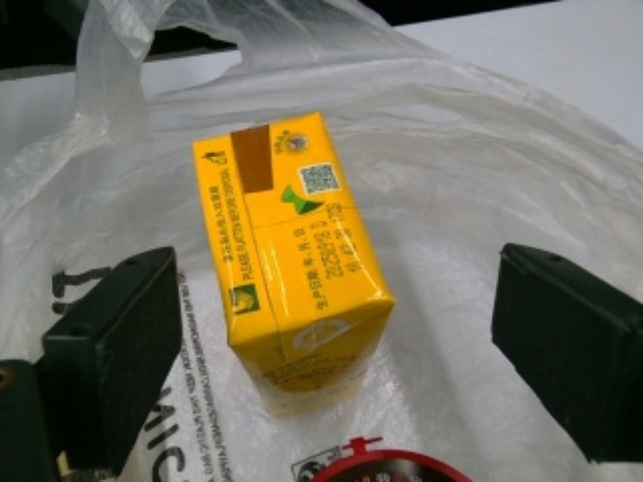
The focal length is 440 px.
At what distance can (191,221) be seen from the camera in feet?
0.70

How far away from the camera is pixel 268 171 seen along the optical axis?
120 millimetres

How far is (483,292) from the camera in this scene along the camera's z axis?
21.7cm

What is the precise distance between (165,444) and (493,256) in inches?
6.79

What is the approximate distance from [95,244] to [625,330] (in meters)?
0.20

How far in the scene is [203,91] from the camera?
18.5 cm

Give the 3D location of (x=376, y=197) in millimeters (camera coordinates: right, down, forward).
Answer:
(26, -20, 208)

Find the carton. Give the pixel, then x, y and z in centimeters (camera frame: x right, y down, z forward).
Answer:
(294, 250), at (-0.7, 0.2, 10.8)

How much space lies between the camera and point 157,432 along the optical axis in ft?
0.60

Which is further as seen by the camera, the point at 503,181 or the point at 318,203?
the point at 503,181

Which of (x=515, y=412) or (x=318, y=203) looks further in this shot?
(x=515, y=412)

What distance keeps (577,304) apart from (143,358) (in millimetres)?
73

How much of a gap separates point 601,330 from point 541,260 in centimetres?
2.0

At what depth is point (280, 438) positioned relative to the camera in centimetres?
18.3

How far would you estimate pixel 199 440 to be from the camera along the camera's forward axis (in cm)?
18.2

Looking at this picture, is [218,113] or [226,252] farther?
[218,113]

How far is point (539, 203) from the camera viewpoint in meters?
0.16

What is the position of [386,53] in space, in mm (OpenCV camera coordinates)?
(23, -66, 155)
